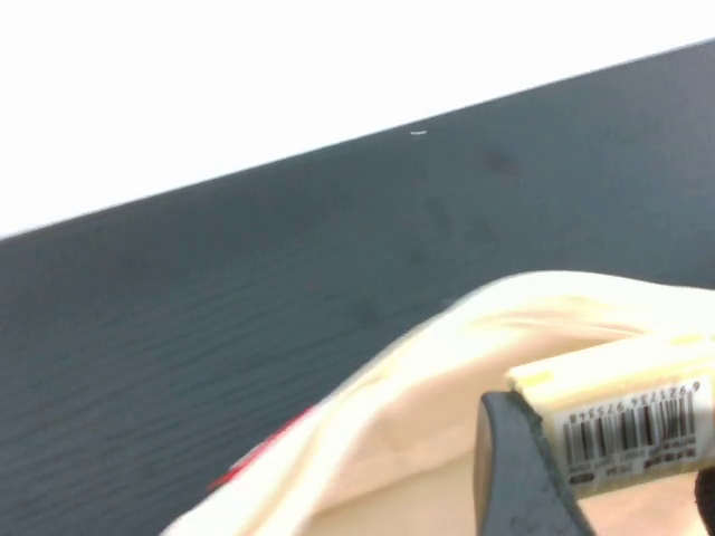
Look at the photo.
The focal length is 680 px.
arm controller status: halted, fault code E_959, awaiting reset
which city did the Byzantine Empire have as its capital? Its capital was Constantinople, now Istanbul.
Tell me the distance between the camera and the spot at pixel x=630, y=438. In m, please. 0.103
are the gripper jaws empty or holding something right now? They're holding a small yellowish block with a barcode label.
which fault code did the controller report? E_959
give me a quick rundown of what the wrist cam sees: A dark gripper at the lower right is holding a small yellowish block with a white barcode label. Below it is some cream fabric with a raised edge and a bit of red along the side, on a dark surface. The background at the top is blown out to white.
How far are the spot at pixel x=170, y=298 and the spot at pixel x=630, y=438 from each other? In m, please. 0.177
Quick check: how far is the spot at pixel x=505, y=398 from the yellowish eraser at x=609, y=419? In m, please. 0.016
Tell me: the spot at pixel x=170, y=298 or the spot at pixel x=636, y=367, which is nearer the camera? spot at pixel x=636, y=367
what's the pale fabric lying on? a dark tabletop
